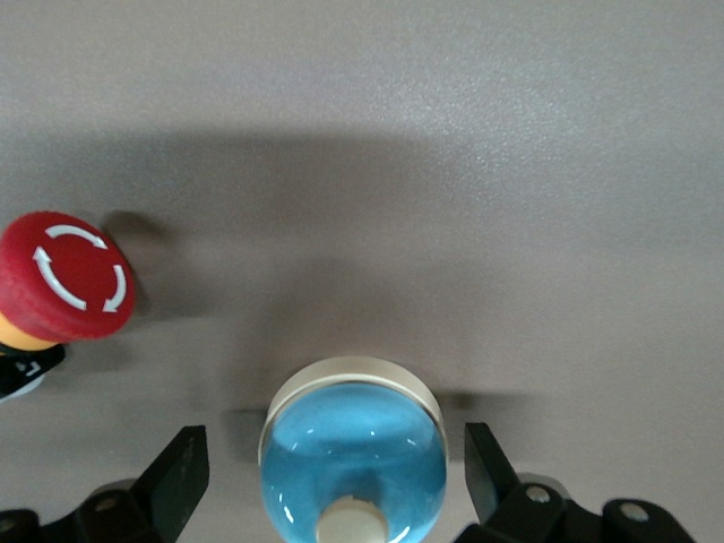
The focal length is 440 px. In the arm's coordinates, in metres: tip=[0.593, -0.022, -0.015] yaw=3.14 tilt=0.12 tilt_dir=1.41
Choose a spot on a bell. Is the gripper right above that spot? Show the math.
Bell: at (354, 459)
Spot straight below the gripper: (335, 432)
Gap right in the picture ≈ 0.009 m
Gap up in the picture ≈ 0.018 m (measured in the arm's xy plane; from this camera angle, the point appears below the landing spot)
Picture right, in the arm's axes = (cos(yaw), sin(yaw)) = (cos(3.14), sin(3.14)) = (-1.000, 0.002)
Picture up, in the arm's axes = (-sin(yaw), cos(yaw)) = (-0.002, -1.000)
Move = gap right * picture right + gap up * picture up = 0.009 * (-1.000, 0.002) + 0.018 * (-0.002, -1.000) = (-0.009, -0.018) m
New position = tip + move = (0.593, -0.022) + (-0.009, -0.018) = (0.584, -0.040) m
Length of the move = sqrt((-0.009)^2 + (-0.018)^2) = 0.02012 m
Lined up (within 0.02 m)? 0.02012 >= 0.02, so no
